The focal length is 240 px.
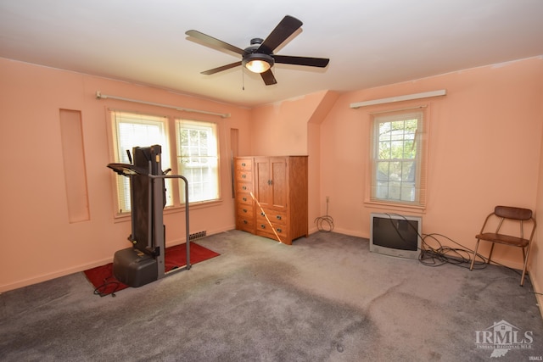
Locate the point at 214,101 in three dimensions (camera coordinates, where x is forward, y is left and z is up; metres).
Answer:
(4.50, 1.08, 1.51)

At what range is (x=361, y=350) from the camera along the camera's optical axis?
1.76 metres

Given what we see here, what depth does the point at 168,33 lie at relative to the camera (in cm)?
212

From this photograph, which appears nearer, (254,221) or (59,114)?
(59,114)

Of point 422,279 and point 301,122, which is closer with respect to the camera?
point 422,279

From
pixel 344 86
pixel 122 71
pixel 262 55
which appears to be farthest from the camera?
pixel 344 86

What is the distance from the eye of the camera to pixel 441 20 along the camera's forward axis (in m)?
1.98

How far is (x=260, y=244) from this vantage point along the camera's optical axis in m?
4.01

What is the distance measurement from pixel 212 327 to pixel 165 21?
8.48 feet

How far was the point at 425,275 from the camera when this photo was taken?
9.44 feet

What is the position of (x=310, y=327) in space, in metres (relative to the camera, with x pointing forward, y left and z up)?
(2.01, -0.33, -1.24)

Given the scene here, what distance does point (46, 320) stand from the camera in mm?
2166

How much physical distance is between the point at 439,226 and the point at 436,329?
1.95 metres

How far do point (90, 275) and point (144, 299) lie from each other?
1071 millimetres

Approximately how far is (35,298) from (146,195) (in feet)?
4.86

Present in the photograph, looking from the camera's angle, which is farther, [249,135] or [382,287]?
[249,135]

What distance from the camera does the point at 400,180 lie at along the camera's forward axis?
12.4 ft

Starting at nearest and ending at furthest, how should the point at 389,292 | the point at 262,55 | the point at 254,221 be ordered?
the point at 262,55 → the point at 389,292 → the point at 254,221

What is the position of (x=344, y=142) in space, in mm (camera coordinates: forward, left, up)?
(4324, -1317, 708)

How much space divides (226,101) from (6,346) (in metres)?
4.10

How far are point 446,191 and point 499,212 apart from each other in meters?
0.60

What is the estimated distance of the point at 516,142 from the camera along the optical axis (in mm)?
2902

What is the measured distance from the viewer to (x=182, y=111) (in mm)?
4039
